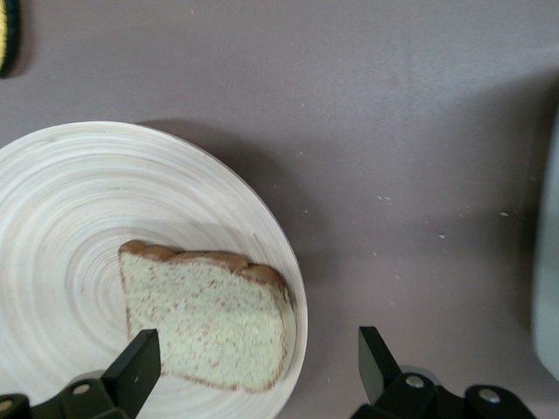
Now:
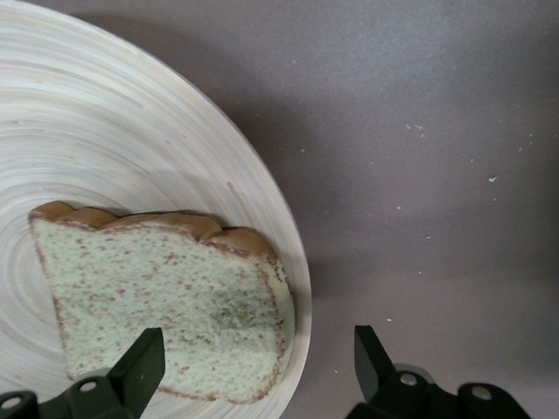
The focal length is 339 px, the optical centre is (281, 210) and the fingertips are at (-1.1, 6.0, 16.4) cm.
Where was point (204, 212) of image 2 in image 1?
[236, 252]
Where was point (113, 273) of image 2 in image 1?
[171, 292]
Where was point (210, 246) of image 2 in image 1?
[240, 276]
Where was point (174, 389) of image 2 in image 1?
[206, 381]
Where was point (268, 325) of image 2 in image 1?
[277, 333]
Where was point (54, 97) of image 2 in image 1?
[146, 175]
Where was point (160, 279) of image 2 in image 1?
[203, 298]
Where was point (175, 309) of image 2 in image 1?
[212, 319]
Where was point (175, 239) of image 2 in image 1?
[217, 270]
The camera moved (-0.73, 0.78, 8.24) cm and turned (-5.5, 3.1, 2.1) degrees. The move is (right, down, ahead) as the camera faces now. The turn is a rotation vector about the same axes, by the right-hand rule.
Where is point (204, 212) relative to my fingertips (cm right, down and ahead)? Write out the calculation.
In image 1: (236, 252)
Lens distortion: small
Corrected for the turn = (236, 252) rotated by (5.5, -3.1, -2.1) degrees = (219, 221)
Shift in x = 219 - 204 = 15 px
Pixels from centre = 219 - 281 = -62 px
Depth = (focal length · move right - pixels from centre · move ahead) / shift = (339 · (-0.73) - (-62) · 8.24) / 15 = (-247.47 - (-510.88)) / 15 = 263.41 / 15 = 17.6 cm
Right of the camera = (x - centre x) · depth / focal length = (204 - 281) · 17.6 / 339 = -4.0 cm
Down from the camera = (y - centre y) · depth / focal length = (212 - 210) · 17.6 / 339 = 0.1 cm
From the fingertips = (right, down, depth) - fingertips = (-4.0, 0.1, 17.6) - (-1.1, 6.0, 16.4) = (-2.9, -5.9, 1.2) cm
Would the fingertips close on that exact spot? no
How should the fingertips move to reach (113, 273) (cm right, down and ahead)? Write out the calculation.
In image 1: (171, 292)
Lens distortion: small
Corrected for the turn = (171, 292) rotated by (5.5, -3.1, -2.1) degrees = (155, 264)
Shift in x = 155 - 113 = 42 px
Pixels from centre = 155 - 281 = -126 px
Depth = (focal length · move right - pixels from centre · move ahead) / shift = (339 · (-0.73) - (-126) · 8.24) / 42 = (-247.47 - (-1038.24)) / 42 = 790.77 / 42 = 18.8 cm
Right of the camera = (x - centre x) · depth / focal length = (113 - 281) · 18.8 / 339 = -9.3 cm
Down from the camera = (y - centre y) · depth / focal length = (273 - 210) · 18.8 / 339 = 3.5 cm
From the fingertips = (right, down, depth) - fingertips = (-9.3, 3.5, 18.8) - (-1.1, 6.0, 16.4) = (-8.2, -2.5, 2.4) cm
Would the fingertips close on that exact spot? no
